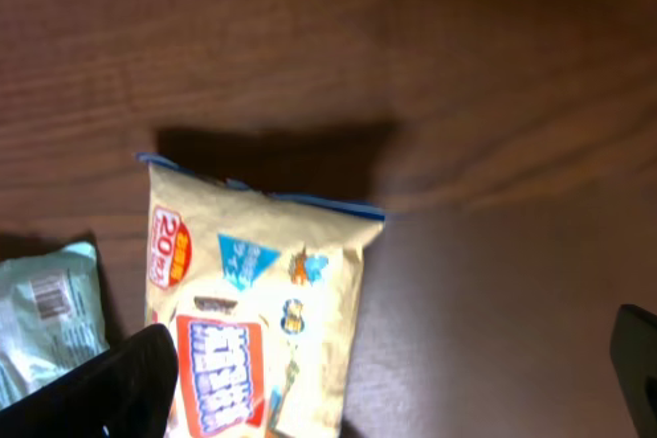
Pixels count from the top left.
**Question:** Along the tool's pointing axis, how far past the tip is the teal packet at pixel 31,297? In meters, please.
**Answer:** 0.111 meters from the fingertips.

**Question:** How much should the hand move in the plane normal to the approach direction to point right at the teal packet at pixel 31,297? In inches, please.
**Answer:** It's 7.4 inches to the left and 2.8 inches down.

